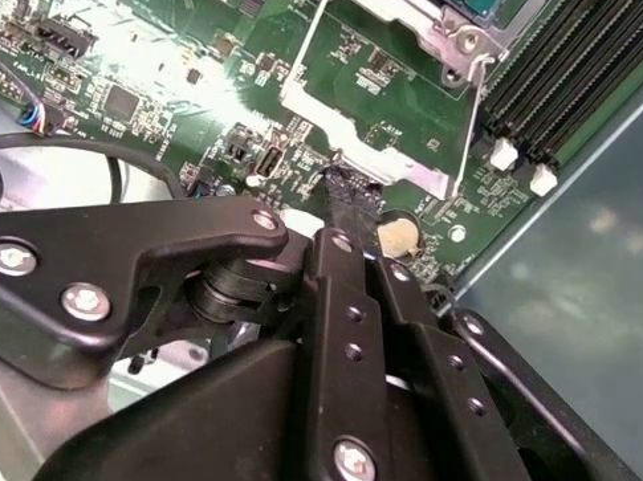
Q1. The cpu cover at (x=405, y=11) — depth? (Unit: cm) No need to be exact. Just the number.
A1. 18

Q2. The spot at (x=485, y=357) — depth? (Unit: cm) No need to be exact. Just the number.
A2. 11

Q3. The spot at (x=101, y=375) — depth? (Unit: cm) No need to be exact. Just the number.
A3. 7

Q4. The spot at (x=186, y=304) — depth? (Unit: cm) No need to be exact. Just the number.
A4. 11

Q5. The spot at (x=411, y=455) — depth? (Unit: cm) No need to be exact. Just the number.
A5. 8

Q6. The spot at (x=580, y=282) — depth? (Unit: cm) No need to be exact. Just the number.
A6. 19

